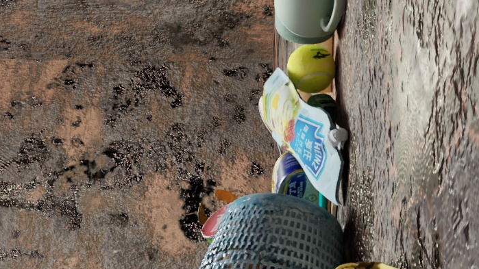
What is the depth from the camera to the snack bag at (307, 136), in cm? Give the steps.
Edge pixels: (277, 68), (340, 204)
Actual size across the line of sight ≈ 19.3 cm
Size in pixels = √((340 − 277)² + (204 − 68)²) = 150 px
Focal length ≈ 630 px
Distance = focal length × actual size / size in pixels = 630 × 19.3 / 150 = 81.1 cm
